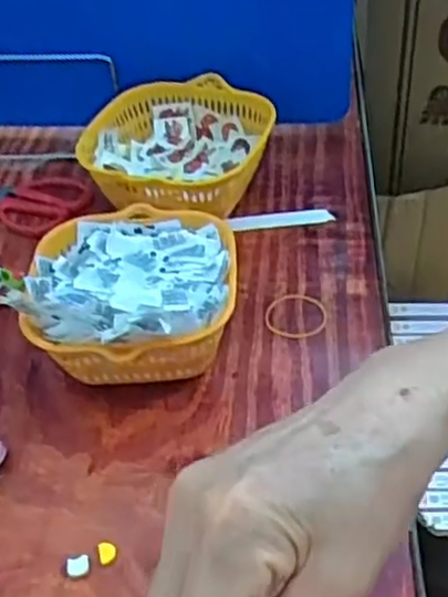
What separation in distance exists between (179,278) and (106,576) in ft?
0.657

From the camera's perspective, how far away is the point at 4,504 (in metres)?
0.458

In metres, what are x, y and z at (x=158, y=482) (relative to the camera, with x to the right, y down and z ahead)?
(-0.040, 0.113, 0.462)

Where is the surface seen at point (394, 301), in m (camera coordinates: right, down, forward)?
(0.201, 0.003, 0.887)

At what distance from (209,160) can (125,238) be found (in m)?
0.143

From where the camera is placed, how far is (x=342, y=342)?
1.759 ft

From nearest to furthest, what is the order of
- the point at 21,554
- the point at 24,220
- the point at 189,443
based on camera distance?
the point at 21,554 < the point at 189,443 < the point at 24,220

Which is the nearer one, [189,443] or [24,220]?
[189,443]

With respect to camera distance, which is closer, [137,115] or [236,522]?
[236,522]

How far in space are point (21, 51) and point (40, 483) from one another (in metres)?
0.427

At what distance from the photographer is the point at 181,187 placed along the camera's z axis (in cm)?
59.1

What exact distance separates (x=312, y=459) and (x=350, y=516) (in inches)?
0.81

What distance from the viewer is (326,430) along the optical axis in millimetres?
242

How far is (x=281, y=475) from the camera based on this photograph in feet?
0.734

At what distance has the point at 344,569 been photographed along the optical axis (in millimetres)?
218

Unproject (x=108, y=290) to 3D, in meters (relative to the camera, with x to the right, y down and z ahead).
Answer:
(-0.075, -0.005, 0.509)

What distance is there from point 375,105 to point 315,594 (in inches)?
26.63

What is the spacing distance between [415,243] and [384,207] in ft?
0.227

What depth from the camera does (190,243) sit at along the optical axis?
549 mm

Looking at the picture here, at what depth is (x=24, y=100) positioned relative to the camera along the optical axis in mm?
785

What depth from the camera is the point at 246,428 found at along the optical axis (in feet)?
1.595

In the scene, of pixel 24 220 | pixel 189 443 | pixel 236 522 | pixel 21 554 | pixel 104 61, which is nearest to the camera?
pixel 236 522

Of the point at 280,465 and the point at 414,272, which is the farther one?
the point at 414,272
